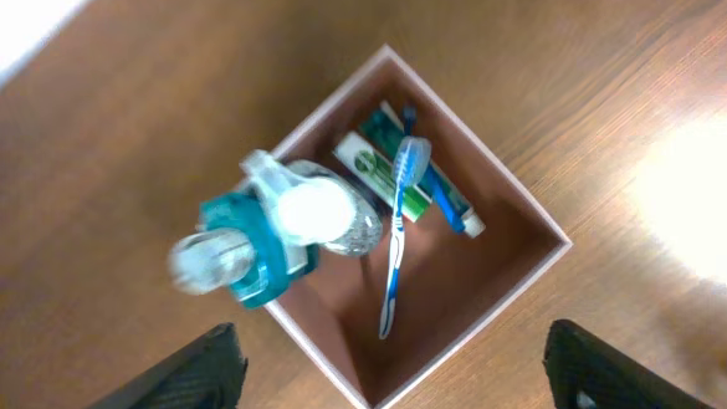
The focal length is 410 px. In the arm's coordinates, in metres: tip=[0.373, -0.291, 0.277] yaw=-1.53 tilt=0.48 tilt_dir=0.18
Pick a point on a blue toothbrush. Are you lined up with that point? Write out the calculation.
Blue toothbrush: pixel (413, 157)
Spot straight below the gripper: (419, 244)
Gap right in the picture ~ -0.004 m
Gap up in the picture ~ 0.071 m
Picture right, in the arm's axes = (cos(yaw), sin(yaw)) = (cos(-1.53), sin(-1.53)) = (0.041, -0.999)
Picture up, in the arm's axes = (-sin(yaw), cos(yaw)) = (0.999, 0.041)
Move = gap right * picture right + gap up * picture up = -0.004 * (0.041, -0.999) + 0.071 * (0.999, 0.041) = (0.071, 0.007) m
Goal = tip + move = (0.373, -0.291) + (0.071, 0.007) = (0.444, -0.284) m
Distance to move = sqrt(0.071**2 + 0.007**2) = 0.071 m
Lined up (within 0.02 m)? 0.071 >= 0.02, so no
